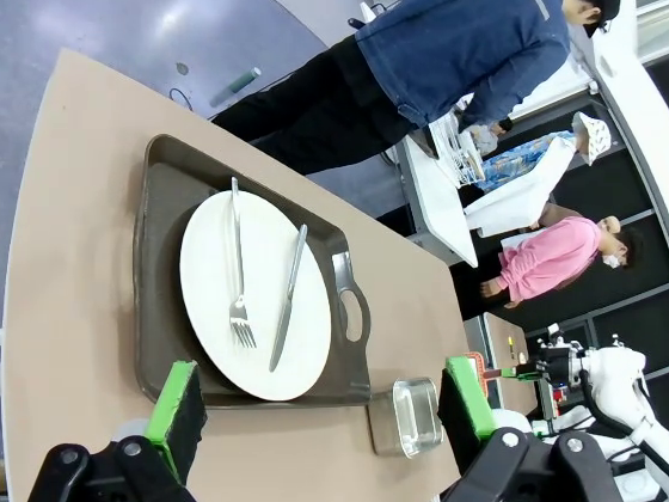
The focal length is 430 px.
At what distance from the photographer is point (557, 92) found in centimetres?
423.4

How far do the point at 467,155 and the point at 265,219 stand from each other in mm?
1630

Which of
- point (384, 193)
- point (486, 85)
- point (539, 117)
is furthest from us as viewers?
point (539, 117)

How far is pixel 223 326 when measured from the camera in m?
0.439

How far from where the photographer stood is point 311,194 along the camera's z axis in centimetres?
71.4

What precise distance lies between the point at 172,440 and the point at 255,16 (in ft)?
11.043

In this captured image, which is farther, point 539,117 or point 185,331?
point 539,117

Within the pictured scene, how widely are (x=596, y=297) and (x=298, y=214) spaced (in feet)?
13.578

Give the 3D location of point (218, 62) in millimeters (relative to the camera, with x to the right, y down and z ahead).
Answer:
(-667, -1092, 2294)

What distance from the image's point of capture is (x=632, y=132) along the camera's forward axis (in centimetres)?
367.1

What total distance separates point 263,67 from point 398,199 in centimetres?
154.0

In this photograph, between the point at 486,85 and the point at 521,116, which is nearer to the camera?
the point at 486,85

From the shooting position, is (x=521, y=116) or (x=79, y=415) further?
(x=521, y=116)

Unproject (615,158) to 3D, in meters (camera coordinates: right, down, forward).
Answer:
(3.012, -0.979, 3.893)

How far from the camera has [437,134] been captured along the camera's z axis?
1798 mm

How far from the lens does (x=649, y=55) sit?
11.340ft

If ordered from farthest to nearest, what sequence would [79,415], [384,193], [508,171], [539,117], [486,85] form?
[539,117] → [384,193] → [508,171] → [486,85] → [79,415]

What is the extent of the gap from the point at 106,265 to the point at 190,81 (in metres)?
1.964

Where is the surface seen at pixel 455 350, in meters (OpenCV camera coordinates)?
(0.320, 0.261, 1.093)

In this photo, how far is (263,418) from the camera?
455 mm

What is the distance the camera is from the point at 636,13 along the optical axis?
3092 mm

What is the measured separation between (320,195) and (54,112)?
1.528ft

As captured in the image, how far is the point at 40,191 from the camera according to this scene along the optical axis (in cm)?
31.6
